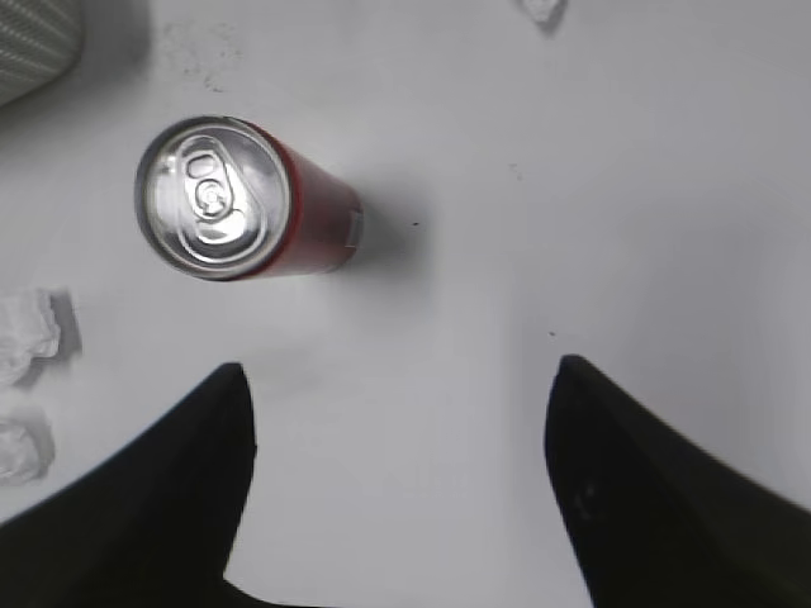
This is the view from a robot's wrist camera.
The gap from the gripper tips to the can is around 11.2 cm.
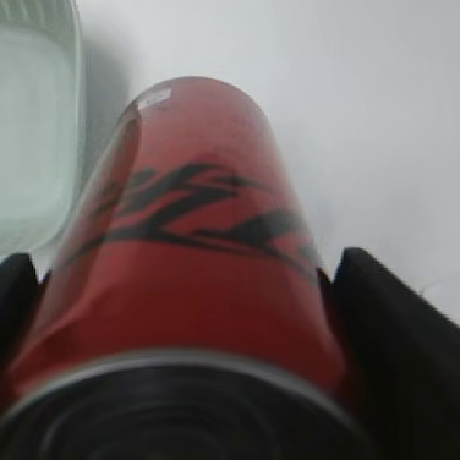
The gap from the gripper tips to the can located at <176, 362> is around 5.3 cm.
